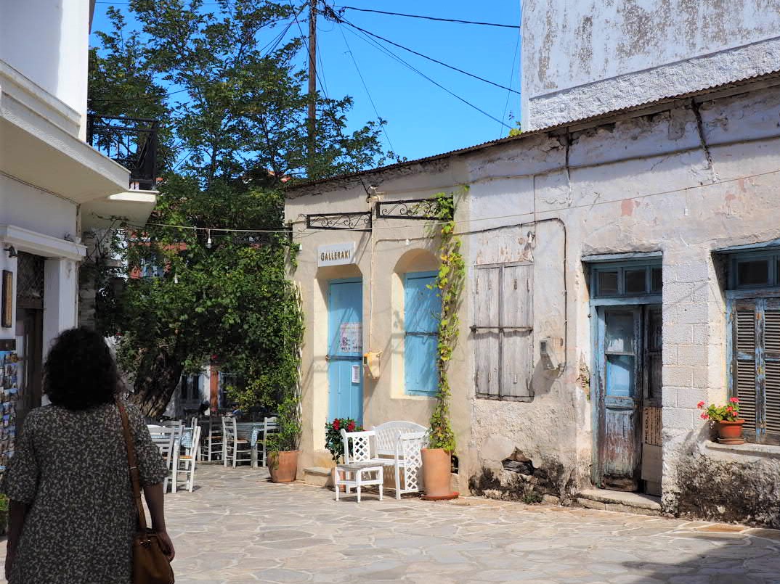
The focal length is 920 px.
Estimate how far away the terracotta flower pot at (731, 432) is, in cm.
866.4
